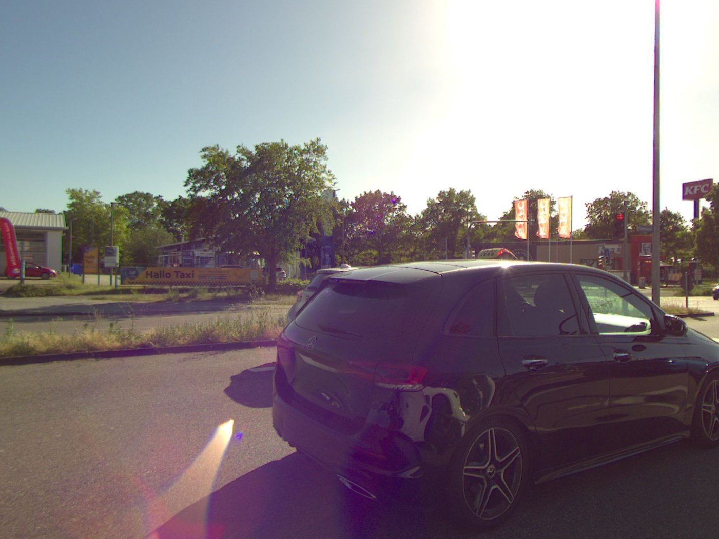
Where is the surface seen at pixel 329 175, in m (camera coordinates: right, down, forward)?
(-1.76, -5.14, 28.67)

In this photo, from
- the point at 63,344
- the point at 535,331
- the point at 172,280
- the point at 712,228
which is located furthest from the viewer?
the point at 712,228

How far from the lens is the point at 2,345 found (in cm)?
720

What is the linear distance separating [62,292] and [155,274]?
17.2ft

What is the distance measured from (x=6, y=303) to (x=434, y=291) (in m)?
22.3

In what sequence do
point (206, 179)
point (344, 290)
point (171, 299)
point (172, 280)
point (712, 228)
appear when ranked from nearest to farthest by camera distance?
point (344, 290) < point (171, 299) < point (206, 179) < point (172, 280) < point (712, 228)

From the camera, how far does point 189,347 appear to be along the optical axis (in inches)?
328

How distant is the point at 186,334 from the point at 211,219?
17502 millimetres

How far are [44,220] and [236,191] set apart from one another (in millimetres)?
33586

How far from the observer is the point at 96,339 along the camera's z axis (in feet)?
25.8

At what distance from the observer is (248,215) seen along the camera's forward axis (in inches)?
1157

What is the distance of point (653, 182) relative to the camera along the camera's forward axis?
669 inches

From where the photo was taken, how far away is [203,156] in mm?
26194

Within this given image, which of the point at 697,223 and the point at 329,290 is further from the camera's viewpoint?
the point at 697,223

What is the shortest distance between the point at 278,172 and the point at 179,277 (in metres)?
9.50

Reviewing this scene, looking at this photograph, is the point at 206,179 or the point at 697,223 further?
the point at 697,223

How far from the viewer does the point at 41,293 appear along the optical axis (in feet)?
82.4

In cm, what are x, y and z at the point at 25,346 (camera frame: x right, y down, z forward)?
(-495, 109, 737)

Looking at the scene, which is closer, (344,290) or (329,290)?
(329,290)

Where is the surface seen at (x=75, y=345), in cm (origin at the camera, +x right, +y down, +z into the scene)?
(-435, 112, 765)

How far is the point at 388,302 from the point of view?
107 inches

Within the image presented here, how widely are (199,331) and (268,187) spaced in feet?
69.9

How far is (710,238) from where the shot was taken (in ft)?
178
